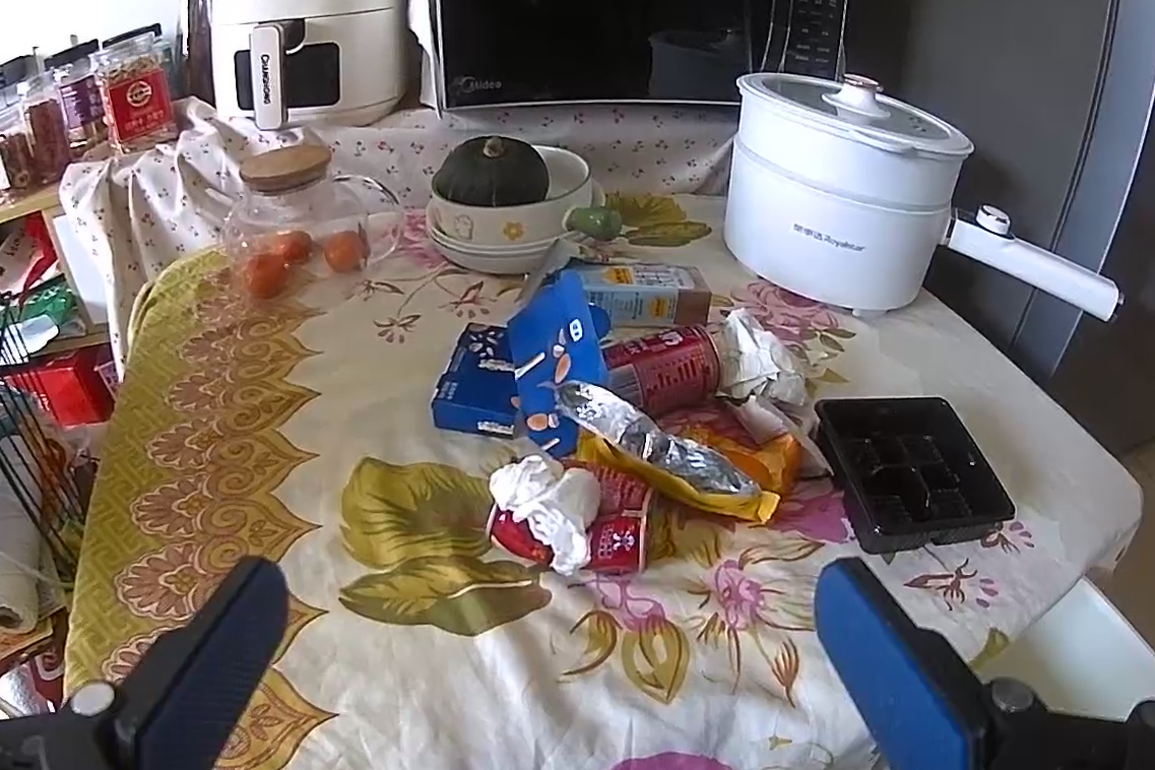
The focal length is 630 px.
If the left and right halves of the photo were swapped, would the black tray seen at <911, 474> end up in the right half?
no
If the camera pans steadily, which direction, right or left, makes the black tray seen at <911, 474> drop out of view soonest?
left
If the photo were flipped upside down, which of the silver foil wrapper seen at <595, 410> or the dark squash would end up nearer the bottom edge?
the dark squash
